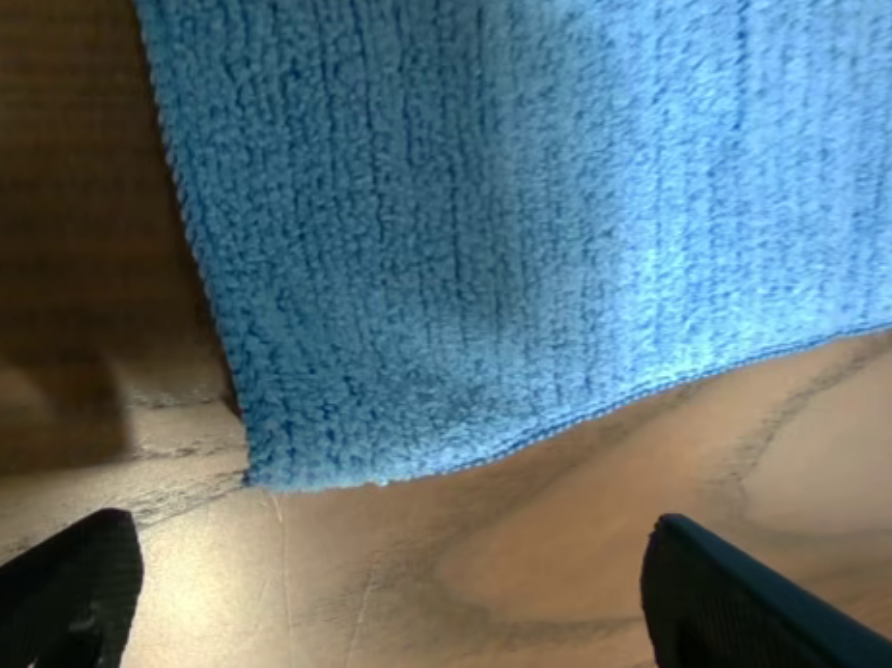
### How far in the gripper's pointing direction does the cloth located at (562,188) lie beyond the fingertips? Answer in cm. Format: JSON
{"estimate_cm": 5.6}

### Which way to the cloth located at (562,188) from the tool tip, left or right? Format: JSON
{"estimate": "right"}

### Give the up/down error between the gripper's forward axis and the cloth located at (562,188), measured in the wrist camera view. Answer in cm. Format: JSON Positive means up.
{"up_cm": 4.0}

